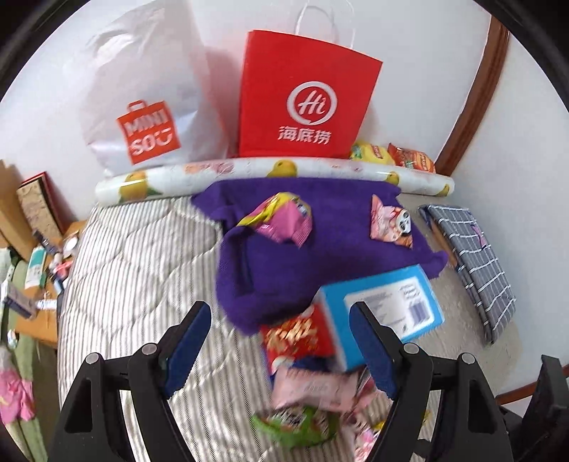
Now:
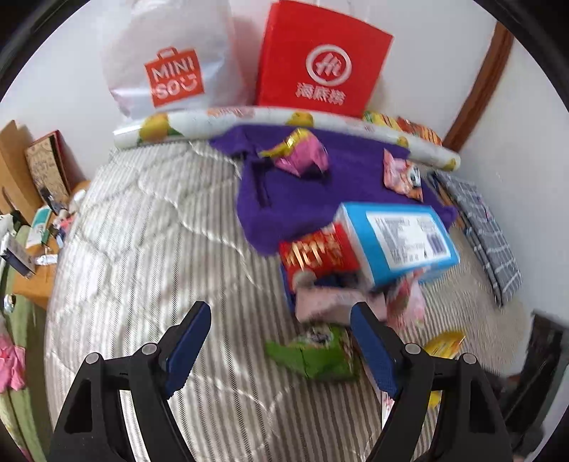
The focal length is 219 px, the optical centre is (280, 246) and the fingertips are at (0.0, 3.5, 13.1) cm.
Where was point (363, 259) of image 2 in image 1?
[337, 346]
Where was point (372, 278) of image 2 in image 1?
[345, 364]
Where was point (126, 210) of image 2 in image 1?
[116, 284]
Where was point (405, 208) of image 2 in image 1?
[389, 274]
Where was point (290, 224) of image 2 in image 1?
[271, 302]
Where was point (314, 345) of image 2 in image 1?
[288, 425]
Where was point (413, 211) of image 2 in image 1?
[397, 277]
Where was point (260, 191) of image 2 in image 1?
[240, 268]
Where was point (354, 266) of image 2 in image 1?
[329, 352]
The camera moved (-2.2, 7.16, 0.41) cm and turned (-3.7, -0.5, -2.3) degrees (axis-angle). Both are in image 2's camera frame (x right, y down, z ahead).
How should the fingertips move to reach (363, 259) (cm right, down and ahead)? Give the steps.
In image 1: (337, 346)
Lens distortion: too large to triangulate
Depth by eye ~ 18.3 cm
Right of the camera ~ 7.2 cm
Down from the camera ~ 1.1 cm
From the fingertips = (right, down, depth) - fingertips = (7.2, 1.1, 18.3) - (0.0, 3.5, 13.1) = (7.2, -2.4, 5.2) cm
Is that point where the fingertips would close? no
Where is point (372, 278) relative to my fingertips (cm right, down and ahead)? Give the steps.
In image 1: (345, 364)
Lens distortion: too large to triangulate
Depth by eye ~ 17.2 cm
Right of the camera ~ 7.8 cm
Down from the camera ~ 2.7 cm
From the fingertips = (right, down, depth) - fingertips = (7.8, 2.7, 17.2) - (0.0, 3.5, 13.1) = (7.8, -0.8, 4.1) cm
Is that point where the fingertips would close? no
